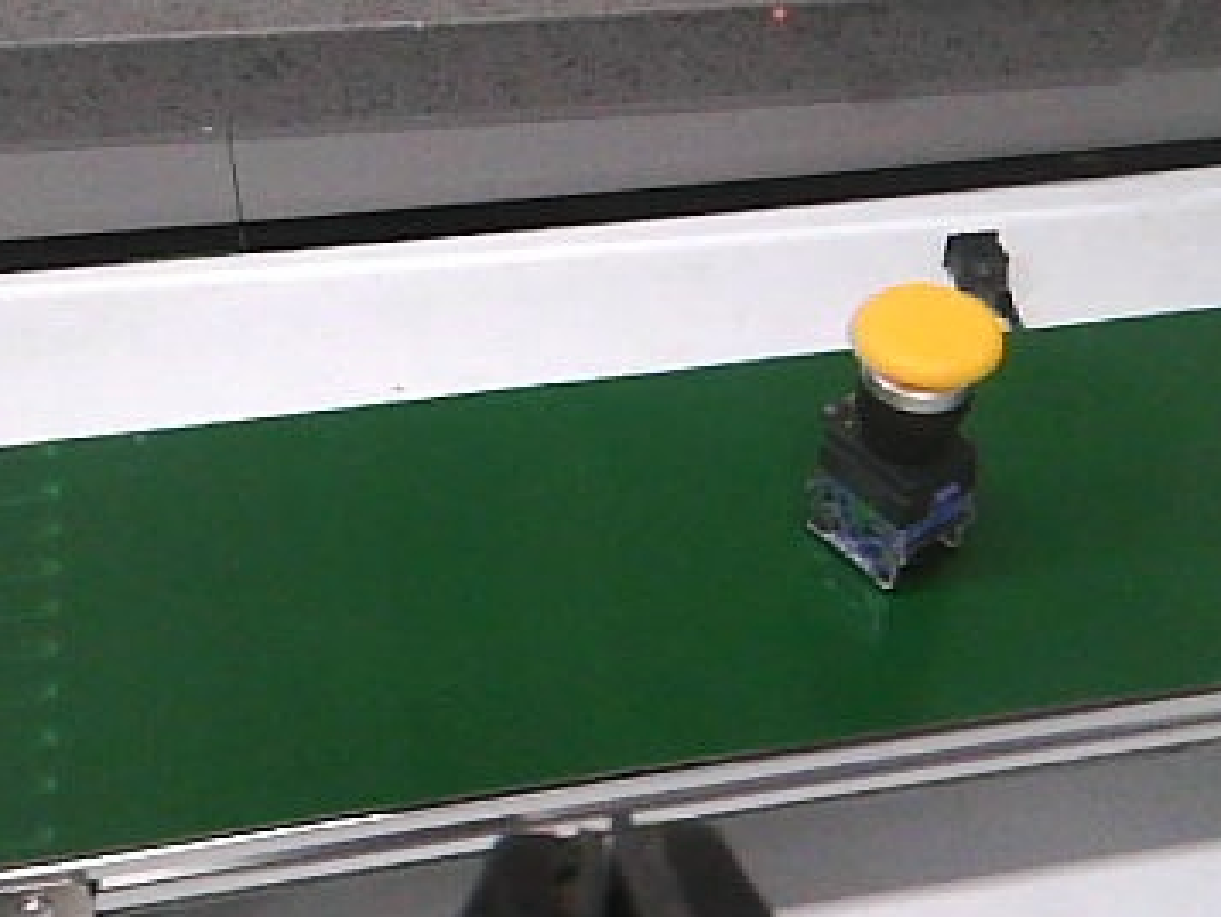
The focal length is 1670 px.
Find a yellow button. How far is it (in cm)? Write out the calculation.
Pixel: (925, 337)
Endpoints: (853, 337), (1003, 337)
Size in the image = 1003 - 853 = 150 px
Real size ≈ 3.6 cm
Distance = focal length × real size / size in the image = 1670 × 3.6 / 150 = 40.1 cm
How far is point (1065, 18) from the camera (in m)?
0.652
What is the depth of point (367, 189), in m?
0.661
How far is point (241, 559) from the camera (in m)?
0.451
